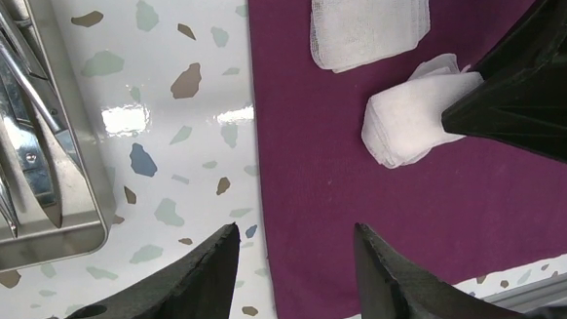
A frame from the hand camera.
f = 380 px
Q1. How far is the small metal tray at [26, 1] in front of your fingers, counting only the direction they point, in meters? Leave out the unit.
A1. 0.068

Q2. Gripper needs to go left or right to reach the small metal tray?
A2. left

